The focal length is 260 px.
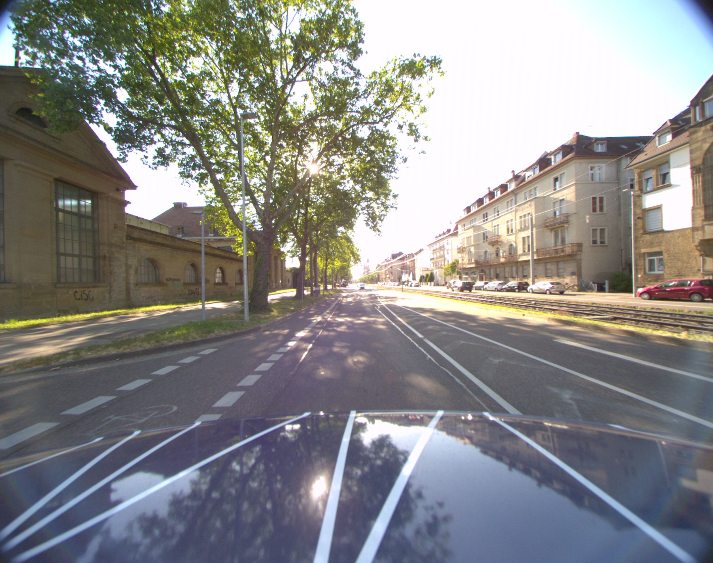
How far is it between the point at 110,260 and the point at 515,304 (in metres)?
26.2

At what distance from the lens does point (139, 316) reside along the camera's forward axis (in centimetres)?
1304

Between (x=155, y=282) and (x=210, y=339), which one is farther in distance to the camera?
(x=155, y=282)

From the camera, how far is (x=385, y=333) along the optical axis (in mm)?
8929

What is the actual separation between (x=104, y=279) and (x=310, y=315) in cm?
1205

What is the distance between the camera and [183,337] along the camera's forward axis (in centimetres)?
793

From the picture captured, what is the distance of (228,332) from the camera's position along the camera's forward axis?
8905 mm

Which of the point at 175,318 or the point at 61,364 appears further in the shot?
the point at 175,318

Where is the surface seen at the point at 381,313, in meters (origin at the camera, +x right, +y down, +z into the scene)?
(1.43, 1.86, 15.17)

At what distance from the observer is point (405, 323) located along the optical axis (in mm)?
10936

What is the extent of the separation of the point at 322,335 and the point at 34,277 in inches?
539

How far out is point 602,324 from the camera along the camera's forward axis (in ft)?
31.5

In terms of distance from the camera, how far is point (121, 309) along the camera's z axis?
15.6 metres

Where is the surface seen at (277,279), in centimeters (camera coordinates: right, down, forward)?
(-1558, -29, 5050)

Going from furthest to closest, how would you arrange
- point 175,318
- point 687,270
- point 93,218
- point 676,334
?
point 687,270 → point 93,218 → point 175,318 → point 676,334

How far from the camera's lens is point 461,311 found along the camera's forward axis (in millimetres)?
14048

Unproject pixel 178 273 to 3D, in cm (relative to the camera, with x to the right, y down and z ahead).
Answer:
(-1493, -68, 2135)

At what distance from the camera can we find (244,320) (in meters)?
10.4

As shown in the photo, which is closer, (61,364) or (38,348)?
(61,364)

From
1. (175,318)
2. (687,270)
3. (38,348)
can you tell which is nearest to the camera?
(38,348)

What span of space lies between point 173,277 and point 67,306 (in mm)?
8181

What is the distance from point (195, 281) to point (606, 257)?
4463cm

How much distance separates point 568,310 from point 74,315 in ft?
84.6
